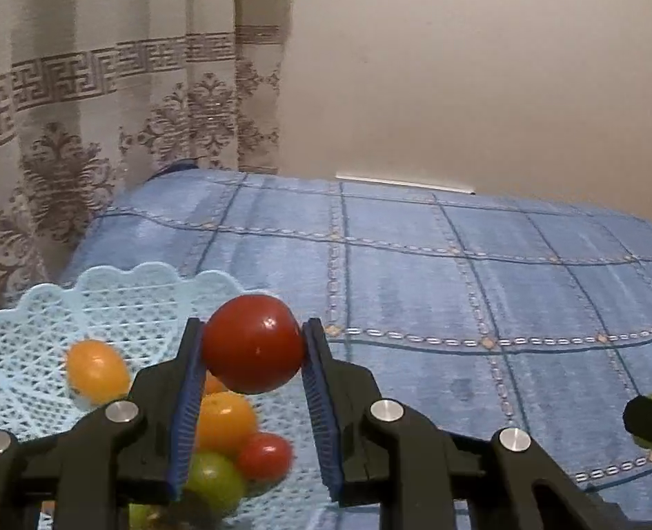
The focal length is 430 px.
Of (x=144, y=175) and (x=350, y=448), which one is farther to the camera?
(x=144, y=175)

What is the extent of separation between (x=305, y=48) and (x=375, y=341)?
945 mm

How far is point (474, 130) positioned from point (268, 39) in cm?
60.6

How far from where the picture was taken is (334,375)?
9.2cm

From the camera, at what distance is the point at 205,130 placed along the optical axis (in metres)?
0.684

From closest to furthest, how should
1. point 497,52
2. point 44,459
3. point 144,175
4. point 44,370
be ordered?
1. point 44,459
2. point 44,370
3. point 144,175
4. point 497,52

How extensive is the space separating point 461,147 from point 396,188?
667mm

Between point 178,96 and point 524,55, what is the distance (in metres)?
0.926

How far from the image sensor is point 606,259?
43.9cm

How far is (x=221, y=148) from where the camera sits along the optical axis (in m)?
0.722

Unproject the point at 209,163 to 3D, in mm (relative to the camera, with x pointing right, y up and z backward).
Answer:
(-205, 179, -718)

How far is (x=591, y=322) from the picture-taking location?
34.6 cm

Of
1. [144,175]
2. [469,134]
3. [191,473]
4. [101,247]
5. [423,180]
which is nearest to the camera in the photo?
[191,473]

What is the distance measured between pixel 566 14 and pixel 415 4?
0.450m

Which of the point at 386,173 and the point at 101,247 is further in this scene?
the point at 386,173

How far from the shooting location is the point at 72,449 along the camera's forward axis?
60mm

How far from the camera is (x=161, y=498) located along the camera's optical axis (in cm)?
6.2

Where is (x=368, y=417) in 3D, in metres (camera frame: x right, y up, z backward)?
(0.009, -0.029, -0.077)

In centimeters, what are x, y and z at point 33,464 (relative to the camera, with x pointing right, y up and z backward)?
(-5.2, -3.9, -5.9)

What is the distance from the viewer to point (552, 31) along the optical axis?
0.923 meters

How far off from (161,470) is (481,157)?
3.975 ft

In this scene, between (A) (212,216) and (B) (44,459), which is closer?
(B) (44,459)

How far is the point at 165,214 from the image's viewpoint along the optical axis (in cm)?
41.5
